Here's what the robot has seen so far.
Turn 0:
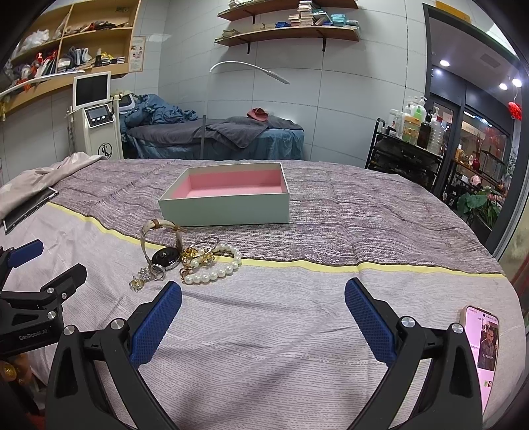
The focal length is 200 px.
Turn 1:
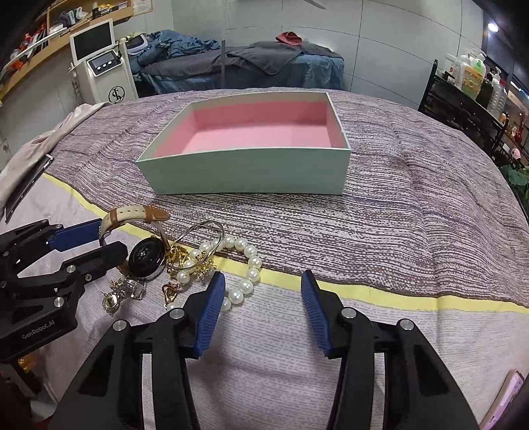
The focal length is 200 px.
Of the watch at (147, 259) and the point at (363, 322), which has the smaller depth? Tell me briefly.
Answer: the point at (363, 322)
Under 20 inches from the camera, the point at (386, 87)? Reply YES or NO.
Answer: NO
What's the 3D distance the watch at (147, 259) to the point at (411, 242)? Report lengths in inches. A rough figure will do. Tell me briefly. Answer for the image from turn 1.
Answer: 8 inches
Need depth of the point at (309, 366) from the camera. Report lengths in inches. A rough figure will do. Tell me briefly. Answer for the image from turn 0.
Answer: Estimated at 5 inches.
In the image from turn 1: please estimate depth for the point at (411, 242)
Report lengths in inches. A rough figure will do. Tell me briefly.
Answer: 5 inches.
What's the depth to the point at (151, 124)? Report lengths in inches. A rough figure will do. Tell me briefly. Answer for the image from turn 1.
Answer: Maybe 12 inches.
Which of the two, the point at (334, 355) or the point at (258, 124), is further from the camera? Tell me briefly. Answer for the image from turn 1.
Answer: Farther: the point at (258, 124)
